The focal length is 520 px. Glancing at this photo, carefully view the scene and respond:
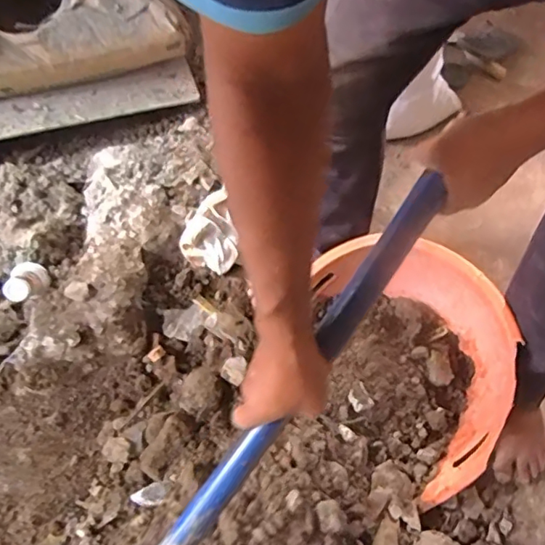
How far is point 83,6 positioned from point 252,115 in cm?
97.0

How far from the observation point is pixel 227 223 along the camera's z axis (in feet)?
3.460

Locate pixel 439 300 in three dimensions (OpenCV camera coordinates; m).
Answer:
(0.321, 0.053, 0.976)

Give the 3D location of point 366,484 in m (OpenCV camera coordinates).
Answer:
(0.151, 0.330, 0.821)

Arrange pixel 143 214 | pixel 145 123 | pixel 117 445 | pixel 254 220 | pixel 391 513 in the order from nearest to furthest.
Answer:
pixel 254 220, pixel 391 513, pixel 117 445, pixel 143 214, pixel 145 123

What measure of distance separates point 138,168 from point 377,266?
0.761 meters

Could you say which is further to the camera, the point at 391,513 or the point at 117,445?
the point at 117,445

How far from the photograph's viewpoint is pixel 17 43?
110.7 cm

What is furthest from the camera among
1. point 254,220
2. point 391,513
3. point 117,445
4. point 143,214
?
point 143,214

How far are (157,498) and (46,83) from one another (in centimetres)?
87.4

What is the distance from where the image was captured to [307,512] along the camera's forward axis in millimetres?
753

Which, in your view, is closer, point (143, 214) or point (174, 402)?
point (174, 402)

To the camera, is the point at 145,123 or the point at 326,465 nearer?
the point at 326,465

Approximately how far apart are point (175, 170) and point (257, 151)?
800 mm

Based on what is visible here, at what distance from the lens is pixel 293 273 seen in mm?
425

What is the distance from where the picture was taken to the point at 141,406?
943 millimetres

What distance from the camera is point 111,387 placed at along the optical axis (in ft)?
3.162

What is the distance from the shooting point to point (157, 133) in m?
1.229

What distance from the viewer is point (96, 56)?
114.0 centimetres

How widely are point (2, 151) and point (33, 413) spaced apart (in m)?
0.603

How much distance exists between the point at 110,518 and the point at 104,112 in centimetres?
82.1

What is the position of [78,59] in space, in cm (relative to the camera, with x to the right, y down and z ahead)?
(-40.5, -45.2, 113.4)

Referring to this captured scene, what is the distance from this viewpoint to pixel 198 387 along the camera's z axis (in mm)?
904
